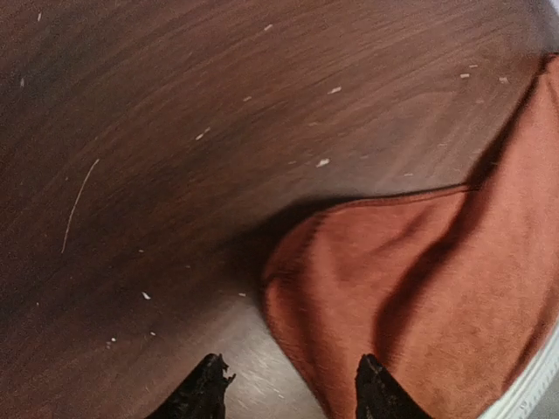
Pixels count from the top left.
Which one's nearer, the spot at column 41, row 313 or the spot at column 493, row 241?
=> The spot at column 41, row 313
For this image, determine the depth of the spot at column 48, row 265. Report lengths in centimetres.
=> 12.5 centimeters
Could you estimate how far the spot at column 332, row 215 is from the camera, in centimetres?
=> 16.4 centimeters
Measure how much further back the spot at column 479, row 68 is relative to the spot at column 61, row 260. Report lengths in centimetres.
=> 7.6 centimeters
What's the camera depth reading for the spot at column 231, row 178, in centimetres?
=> 15.1 centimeters
